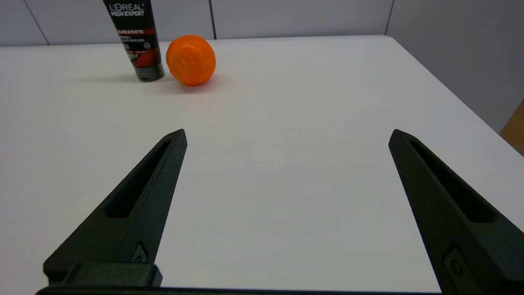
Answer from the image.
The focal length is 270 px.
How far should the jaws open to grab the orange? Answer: 0.073 m
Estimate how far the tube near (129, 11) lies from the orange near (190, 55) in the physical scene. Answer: Approximately 0.111 m.
